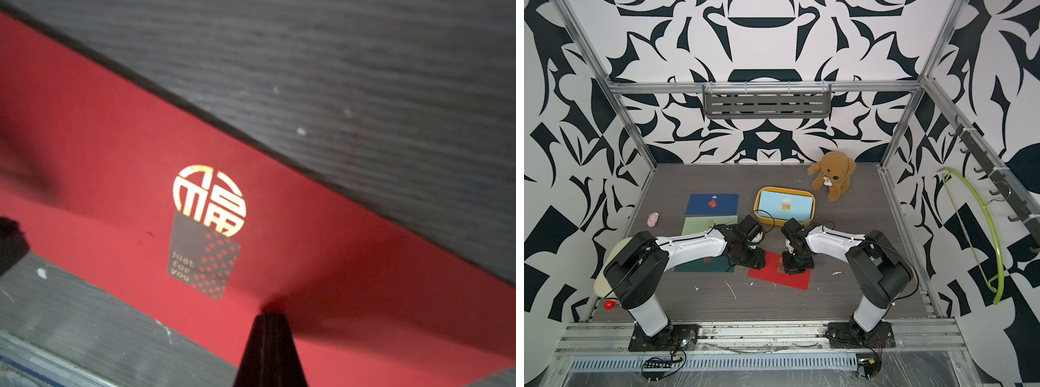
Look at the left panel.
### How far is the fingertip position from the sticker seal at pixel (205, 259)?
Approx. 1.6 inches

